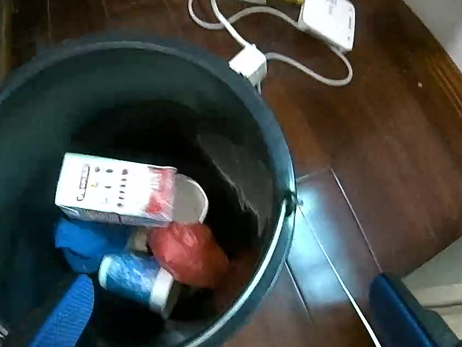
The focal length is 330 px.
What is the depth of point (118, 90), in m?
0.28
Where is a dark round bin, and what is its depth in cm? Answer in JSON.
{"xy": [119, 65], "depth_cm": 25.1}
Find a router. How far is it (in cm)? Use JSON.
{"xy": [327, 19], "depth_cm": 55.1}
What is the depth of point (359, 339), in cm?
39.8
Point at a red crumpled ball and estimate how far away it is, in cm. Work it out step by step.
Location: (192, 252)
Endpoints: (169, 224), (210, 288)
Apparent size = √((210 − 169)² + (288 − 224)²) = 76 px
True size ≈ 7.4 cm
Depth = focal length × true size ÷ apparent size = 330 × 7.4 ÷ 76 = 32.1 cm
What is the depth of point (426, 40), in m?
0.54
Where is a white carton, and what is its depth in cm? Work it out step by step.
Location: (113, 190)
Endpoints: (112, 222), (120, 160)
Apparent size = √((120 − 112)² + (222 − 160)²) = 63 px
True size ≈ 6.5 cm
Depth = focal length × true size ÷ apparent size = 330 × 6.5 ÷ 63 = 34.0 cm
